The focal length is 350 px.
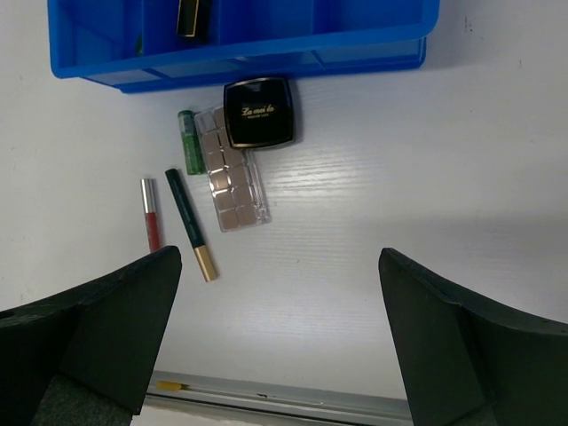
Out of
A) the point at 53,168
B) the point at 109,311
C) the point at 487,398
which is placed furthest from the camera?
the point at 53,168

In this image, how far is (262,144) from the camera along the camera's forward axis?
1.090ft

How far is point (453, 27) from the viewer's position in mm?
294

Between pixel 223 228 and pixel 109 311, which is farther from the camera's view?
pixel 223 228

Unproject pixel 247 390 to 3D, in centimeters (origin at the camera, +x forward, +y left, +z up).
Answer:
(38.8, 5.0, -20.2)

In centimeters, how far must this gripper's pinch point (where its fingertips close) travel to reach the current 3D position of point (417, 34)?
17.9

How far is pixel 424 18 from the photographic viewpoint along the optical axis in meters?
0.224

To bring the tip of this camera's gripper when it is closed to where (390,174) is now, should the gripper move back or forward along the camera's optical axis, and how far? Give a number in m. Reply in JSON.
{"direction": "forward", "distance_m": 0.170}

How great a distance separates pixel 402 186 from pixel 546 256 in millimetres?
128

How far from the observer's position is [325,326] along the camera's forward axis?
0.350m

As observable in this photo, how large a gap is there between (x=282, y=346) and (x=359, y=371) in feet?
0.270

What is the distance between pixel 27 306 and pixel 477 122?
0.320 meters

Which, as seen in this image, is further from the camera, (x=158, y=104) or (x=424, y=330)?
(x=158, y=104)

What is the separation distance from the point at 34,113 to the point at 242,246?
1.134ft

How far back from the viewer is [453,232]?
1.001 feet

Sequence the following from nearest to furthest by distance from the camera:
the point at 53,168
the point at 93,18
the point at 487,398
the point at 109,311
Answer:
the point at 487,398
the point at 109,311
the point at 93,18
the point at 53,168

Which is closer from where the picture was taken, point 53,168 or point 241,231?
point 241,231

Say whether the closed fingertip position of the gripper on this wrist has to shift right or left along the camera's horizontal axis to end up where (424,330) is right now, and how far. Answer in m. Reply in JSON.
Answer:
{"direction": "right", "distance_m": 0.044}

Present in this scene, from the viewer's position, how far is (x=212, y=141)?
1.189 feet

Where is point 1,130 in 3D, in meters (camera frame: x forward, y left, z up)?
(0.480, 0.405, 0.112)

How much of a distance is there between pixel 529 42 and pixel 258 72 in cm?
22.9

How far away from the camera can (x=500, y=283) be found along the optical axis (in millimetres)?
296

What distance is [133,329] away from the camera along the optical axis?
108 mm

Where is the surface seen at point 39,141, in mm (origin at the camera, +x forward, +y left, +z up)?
(458, 336, 92)

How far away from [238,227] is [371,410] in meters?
0.226

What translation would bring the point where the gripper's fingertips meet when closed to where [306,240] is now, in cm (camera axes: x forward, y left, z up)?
(20.0, -2.0, -1.1)

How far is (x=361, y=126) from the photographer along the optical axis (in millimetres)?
324
